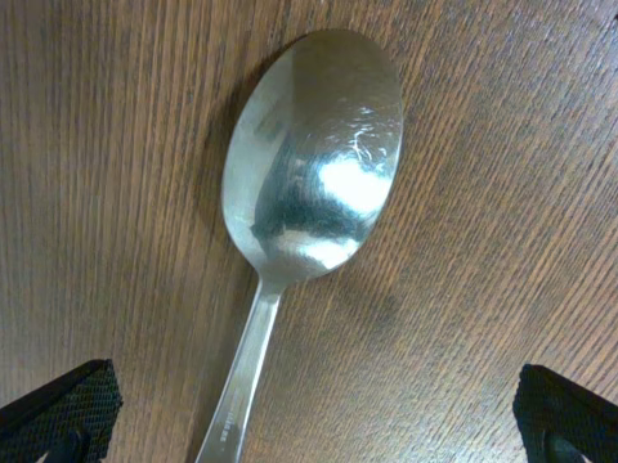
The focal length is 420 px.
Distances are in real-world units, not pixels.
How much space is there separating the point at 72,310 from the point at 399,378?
119mm

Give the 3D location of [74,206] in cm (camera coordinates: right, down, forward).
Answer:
(-7.5, -0.8, 13.4)

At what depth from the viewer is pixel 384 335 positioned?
0.443 ft

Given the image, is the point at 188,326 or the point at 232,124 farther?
the point at 188,326

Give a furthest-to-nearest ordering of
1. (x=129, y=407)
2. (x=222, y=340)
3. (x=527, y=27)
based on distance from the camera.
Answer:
1. (x=129, y=407)
2. (x=222, y=340)
3. (x=527, y=27)

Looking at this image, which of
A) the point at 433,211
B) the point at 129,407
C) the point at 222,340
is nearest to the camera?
the point at 433,211

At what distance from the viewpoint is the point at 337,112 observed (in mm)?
100

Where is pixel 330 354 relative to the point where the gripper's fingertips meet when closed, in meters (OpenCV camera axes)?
(0.006, 0.007, 0.047)

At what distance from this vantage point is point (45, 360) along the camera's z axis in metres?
0.164

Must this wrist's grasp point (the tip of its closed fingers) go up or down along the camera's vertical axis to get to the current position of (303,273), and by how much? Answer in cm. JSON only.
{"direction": "up", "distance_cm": 2.3}

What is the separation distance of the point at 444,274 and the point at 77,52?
0.397 ft

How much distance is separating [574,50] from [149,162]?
4.51 inches

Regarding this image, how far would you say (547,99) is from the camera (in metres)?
0.101

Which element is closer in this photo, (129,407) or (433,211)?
(433,211)

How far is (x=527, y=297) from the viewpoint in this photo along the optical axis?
122 millimetres

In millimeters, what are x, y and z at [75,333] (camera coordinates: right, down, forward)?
(-87, 38, 156)

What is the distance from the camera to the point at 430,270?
12.4 cm

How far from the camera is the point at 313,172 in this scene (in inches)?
4.05

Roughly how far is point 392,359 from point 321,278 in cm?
3.7

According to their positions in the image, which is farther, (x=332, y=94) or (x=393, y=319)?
(x=393, y=319)

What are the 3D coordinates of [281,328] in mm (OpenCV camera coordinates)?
(-9, 33, 140)

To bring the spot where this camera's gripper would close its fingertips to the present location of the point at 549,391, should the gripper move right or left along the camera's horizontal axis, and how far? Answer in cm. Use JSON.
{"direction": "right", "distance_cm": 4.6}

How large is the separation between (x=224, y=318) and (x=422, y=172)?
8.0 cm

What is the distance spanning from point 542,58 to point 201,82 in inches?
3.36

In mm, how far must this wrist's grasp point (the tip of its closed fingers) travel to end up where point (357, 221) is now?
40

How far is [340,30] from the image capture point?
0.333 feet

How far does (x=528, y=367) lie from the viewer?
9.0cm
